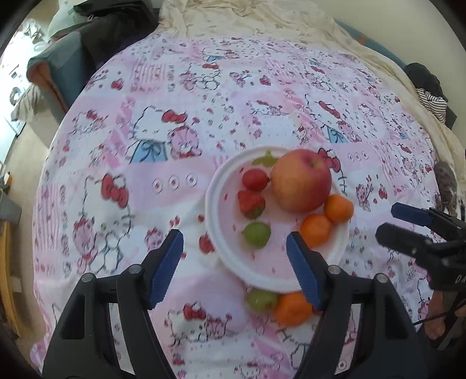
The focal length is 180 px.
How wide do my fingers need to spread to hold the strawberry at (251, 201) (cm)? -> Around 3.2cm.
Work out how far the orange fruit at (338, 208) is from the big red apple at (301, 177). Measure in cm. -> Around 6.8cm.
